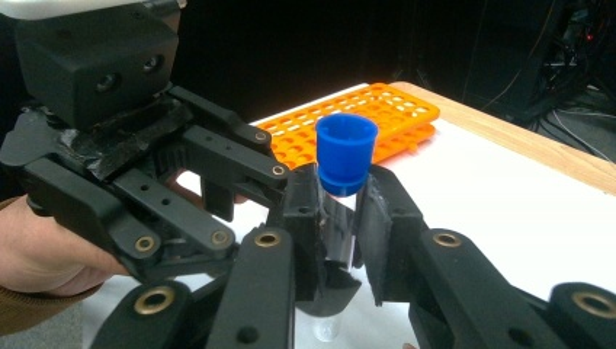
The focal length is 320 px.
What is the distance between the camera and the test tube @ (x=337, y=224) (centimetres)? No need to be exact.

8cm

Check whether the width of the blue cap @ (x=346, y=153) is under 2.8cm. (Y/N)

Y

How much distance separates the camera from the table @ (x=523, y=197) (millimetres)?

338mm

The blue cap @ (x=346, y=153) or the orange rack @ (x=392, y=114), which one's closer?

The blue cap

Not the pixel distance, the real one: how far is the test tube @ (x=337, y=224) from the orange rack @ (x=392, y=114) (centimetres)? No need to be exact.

35cm

